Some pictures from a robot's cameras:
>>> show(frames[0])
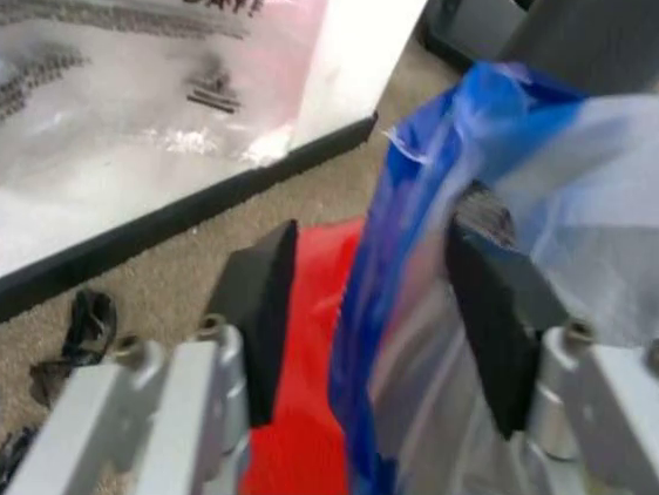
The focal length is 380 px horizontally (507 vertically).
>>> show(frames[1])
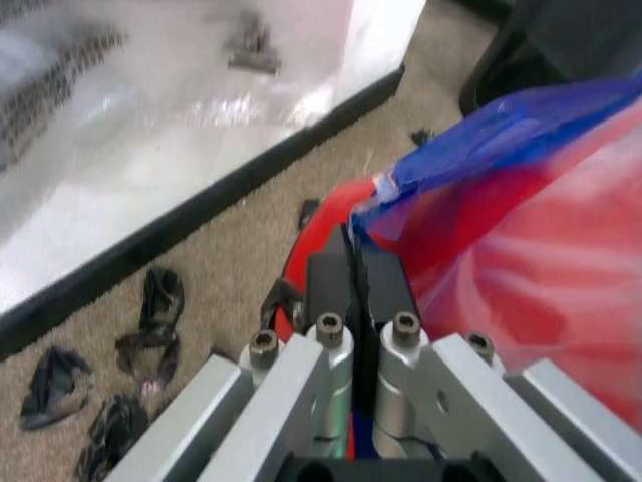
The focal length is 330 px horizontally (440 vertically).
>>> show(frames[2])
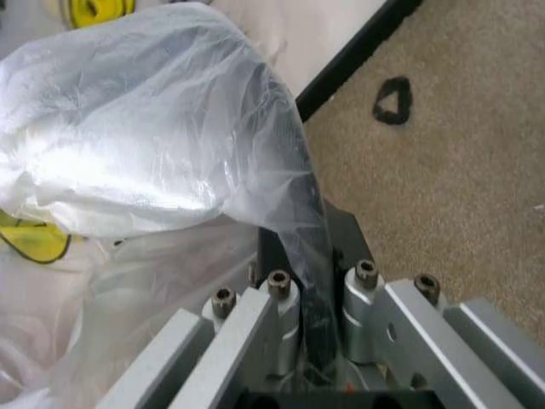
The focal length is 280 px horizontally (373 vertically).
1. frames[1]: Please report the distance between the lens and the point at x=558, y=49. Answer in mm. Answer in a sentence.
The point at x=558, y=49 sits 557 millimeters from the camera.
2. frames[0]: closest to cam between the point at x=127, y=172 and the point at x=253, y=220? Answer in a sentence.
From the camera's viewpoint, the closer of the point at x=127, y=172 and the point at x=253, y=220 is the point at x=127, y=172.
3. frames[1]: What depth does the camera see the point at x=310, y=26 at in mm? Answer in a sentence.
The z-distance from the camera to the point at x=310, y=26 is 254 millimeters.
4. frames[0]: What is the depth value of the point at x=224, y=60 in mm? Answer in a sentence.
The estimated depth of the point at x=224, y=60 from the camera is 297 millimeters.
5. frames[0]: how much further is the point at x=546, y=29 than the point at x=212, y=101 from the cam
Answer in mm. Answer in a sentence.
Taking the point at x=212, y=101 as the reference, the point at x=546, y=29 is farther away by 301 millimeters.
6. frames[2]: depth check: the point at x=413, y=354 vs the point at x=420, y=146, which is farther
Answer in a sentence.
Of the two, the point at x=413, y=354 and the point at x=420, y=146, the farther is the point at x=420, y=146.
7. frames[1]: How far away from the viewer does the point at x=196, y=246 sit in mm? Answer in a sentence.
The point at x=196, y=246 appears at a camera distance of 438 millimeters.
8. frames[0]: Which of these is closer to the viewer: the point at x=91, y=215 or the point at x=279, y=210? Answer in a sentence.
Looking at the point at x=91, y=215 and the point at x=279, y=210, the camera sits closer to the point at x=91, y=215.
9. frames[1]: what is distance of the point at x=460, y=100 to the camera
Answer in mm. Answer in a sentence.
The point at x=460, y=100 sits 731 millimeters from the camera.
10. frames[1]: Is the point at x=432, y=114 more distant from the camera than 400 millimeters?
yes
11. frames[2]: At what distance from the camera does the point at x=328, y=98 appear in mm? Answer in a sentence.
The point at x=328, y=98 has a depth from the camera of 527 millimeters.
